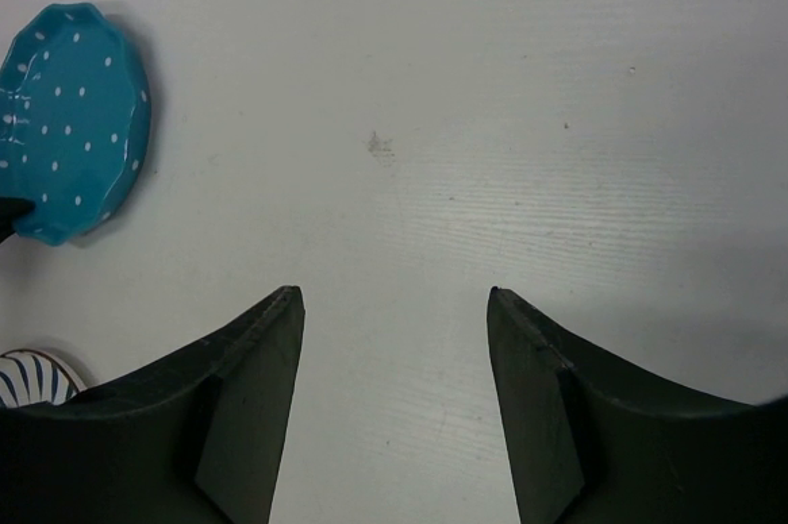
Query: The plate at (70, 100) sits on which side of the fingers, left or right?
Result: Left
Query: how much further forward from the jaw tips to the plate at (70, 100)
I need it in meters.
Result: 0.283 m
